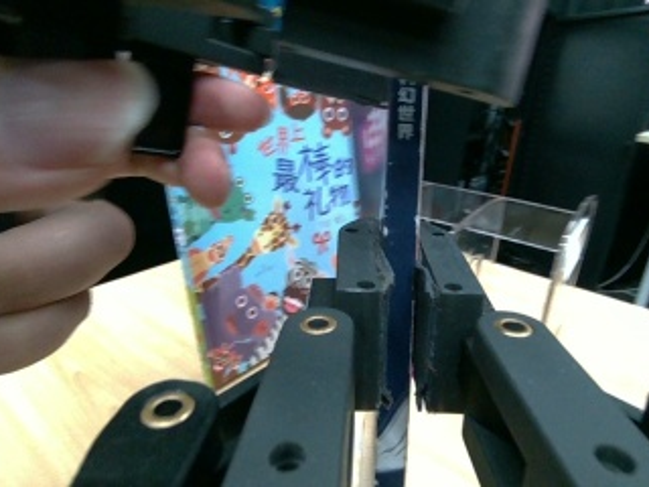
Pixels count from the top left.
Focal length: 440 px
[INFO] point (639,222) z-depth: 5.4 feet
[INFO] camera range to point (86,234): 0.4 feet
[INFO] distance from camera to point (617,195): 4.6 feet
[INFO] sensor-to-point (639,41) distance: 4.3 feet
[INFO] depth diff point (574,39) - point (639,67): 0.9 feet
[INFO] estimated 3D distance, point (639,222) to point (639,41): 2.3 feet
